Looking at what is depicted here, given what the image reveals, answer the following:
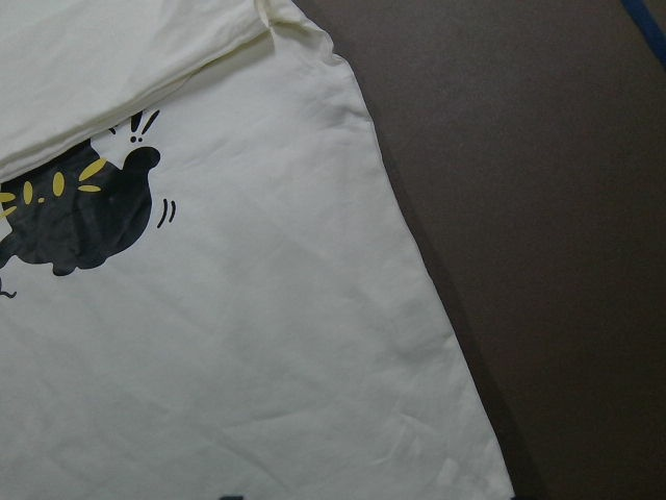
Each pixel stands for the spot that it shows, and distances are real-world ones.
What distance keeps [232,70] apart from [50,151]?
6.37 inches

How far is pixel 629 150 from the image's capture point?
265mm

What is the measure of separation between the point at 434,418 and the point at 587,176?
0.158m

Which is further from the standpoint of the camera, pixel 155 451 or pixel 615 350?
pixel 155 451

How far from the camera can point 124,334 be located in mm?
328

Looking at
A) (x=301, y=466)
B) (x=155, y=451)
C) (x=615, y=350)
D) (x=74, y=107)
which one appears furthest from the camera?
(x=74, y=107)

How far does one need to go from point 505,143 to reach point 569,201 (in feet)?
0.164

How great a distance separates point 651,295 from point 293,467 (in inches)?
8.47

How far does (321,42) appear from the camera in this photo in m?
0.335

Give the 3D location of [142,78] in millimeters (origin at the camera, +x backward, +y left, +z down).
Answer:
(-372, 149, -131)

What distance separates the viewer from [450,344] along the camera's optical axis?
26.6 cm

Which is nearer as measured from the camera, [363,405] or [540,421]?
[540,421]

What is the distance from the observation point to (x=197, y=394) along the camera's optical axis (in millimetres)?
303

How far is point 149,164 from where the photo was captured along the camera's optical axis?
354 mm

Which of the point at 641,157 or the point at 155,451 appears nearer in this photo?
the point at 641,157

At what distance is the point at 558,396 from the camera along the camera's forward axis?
0.249 meters

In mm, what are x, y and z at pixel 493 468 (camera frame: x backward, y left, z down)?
(-246, -82, 112)

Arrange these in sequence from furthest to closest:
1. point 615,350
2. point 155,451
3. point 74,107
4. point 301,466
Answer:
point 74,107
point 155,451
point 301,466
point 615,350

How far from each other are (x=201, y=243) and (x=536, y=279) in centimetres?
21.2

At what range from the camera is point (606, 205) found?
0.860ft

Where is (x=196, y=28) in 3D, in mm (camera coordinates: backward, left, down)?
(-366, 105, -167)

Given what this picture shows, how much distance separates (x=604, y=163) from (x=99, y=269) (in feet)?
1.096

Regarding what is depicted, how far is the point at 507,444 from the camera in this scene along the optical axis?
0.826 feet
